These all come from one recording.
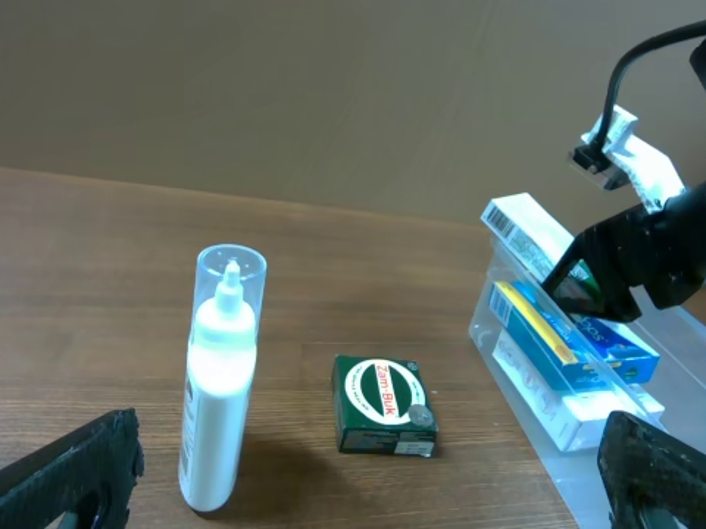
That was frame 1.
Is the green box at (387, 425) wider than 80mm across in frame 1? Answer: No
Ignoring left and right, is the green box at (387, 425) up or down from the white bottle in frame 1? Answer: Down
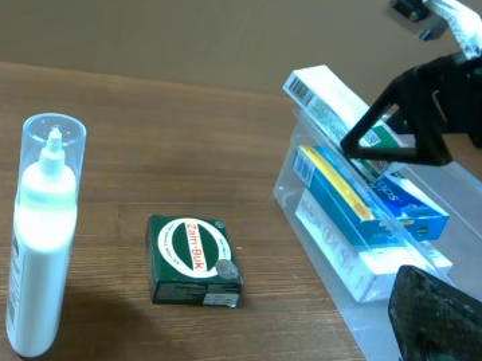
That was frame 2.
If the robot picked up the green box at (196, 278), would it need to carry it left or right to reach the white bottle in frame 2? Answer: Left
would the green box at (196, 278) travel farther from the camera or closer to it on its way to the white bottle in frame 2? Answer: Closer
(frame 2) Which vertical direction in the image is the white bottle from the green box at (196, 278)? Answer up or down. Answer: Up
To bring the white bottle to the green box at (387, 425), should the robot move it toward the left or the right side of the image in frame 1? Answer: Right
